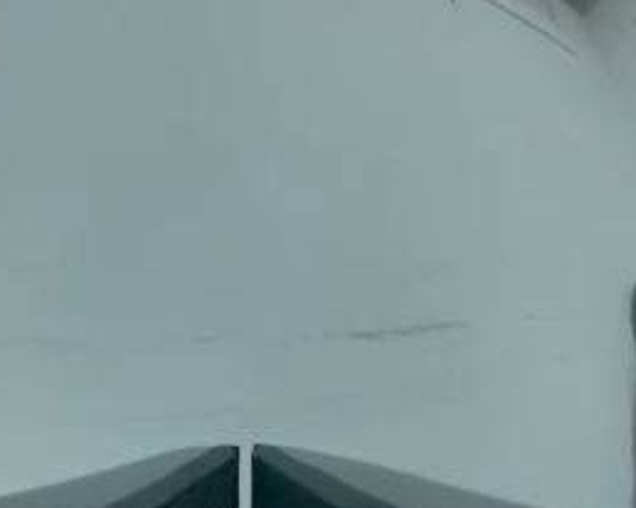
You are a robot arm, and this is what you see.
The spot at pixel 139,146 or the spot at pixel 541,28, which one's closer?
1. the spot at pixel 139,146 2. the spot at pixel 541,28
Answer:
1
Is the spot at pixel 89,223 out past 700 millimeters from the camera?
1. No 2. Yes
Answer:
1
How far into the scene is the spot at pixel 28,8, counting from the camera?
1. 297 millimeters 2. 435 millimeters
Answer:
2
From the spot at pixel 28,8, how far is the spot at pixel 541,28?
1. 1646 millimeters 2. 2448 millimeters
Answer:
1
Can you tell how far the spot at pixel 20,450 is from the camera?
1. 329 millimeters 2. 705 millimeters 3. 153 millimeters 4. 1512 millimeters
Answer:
1
